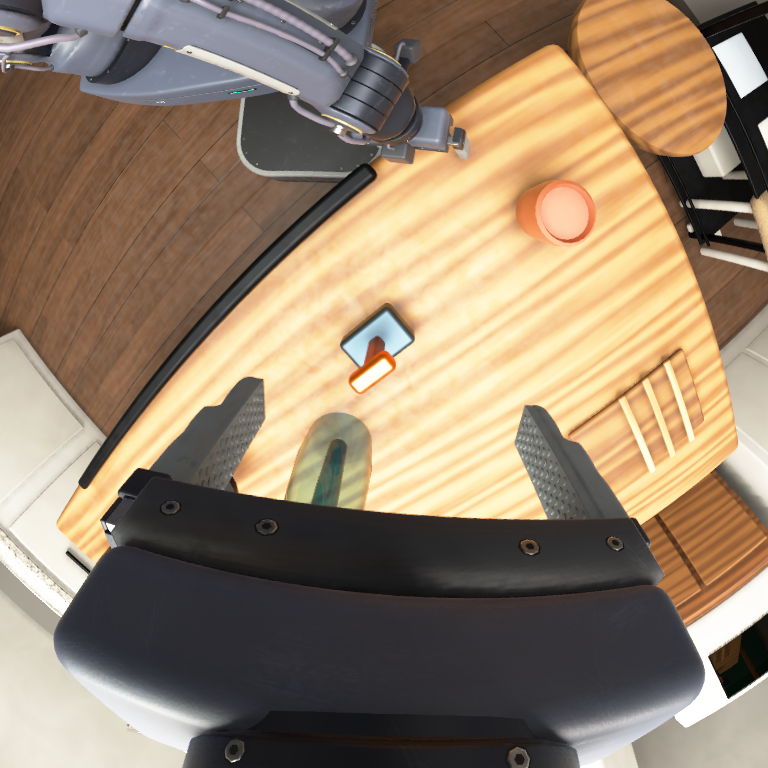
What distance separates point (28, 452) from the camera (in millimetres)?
1284

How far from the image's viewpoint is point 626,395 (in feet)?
1.988

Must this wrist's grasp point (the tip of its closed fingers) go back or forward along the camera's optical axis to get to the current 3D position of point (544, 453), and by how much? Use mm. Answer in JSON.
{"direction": "back", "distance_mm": 30}

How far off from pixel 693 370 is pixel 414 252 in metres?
0.583

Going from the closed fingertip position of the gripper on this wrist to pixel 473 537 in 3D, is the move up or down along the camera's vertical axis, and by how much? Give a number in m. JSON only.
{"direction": "down", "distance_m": 0.018}

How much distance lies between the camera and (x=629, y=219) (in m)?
0.498

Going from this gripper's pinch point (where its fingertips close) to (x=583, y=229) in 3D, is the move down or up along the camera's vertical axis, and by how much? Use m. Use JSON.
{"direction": "up", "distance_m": 0.209}

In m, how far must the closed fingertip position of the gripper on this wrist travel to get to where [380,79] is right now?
0.281

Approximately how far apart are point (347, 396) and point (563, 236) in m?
0.408

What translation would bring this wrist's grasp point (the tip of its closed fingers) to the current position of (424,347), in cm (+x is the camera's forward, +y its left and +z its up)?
(43.6, -5.9, 6.8)

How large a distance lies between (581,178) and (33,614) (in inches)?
105.48

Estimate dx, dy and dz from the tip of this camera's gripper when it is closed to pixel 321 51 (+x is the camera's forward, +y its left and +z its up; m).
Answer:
(0.043, 0.049, 0.250)

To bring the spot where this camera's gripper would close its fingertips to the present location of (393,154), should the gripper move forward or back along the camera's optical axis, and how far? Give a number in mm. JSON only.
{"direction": "forward", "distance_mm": 234}

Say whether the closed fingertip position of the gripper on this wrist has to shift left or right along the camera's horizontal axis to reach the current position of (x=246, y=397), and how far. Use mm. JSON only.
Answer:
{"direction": "left", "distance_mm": 56}

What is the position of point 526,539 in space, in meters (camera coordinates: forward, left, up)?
(0.070, -0.028, -0.031)

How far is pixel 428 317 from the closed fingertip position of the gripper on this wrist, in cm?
43.6

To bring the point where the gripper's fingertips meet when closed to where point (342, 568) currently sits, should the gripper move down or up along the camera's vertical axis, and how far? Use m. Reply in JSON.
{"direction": "down", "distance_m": 0.019}

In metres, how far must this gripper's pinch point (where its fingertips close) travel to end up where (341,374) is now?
0.465

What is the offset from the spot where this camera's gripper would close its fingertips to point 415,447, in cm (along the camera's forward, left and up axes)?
(51.0, -5.1, -9.9)

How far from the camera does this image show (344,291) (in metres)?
0.568
